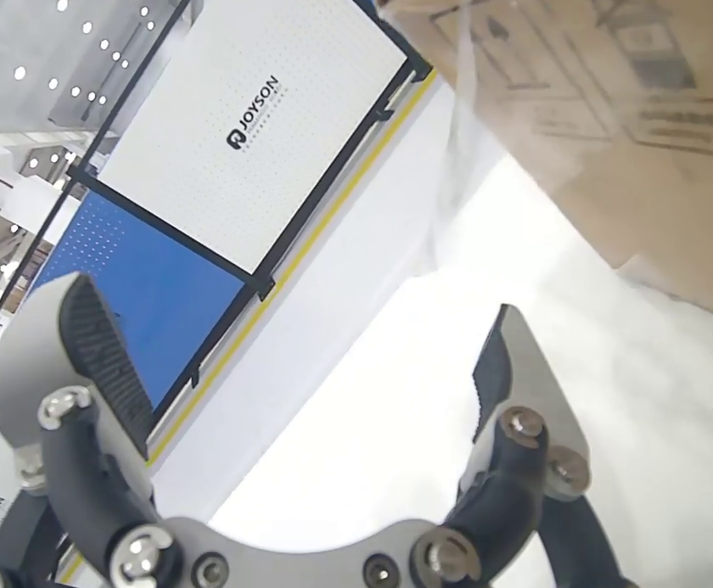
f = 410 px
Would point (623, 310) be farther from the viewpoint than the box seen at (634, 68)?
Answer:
yes
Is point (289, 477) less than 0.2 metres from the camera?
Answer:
no
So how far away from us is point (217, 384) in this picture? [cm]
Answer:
204.9 centimetres
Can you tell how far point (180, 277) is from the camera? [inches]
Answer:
80.4 inches
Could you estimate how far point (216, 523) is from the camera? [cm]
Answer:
33.0 centimetres
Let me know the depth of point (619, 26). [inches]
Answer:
2.8 inches
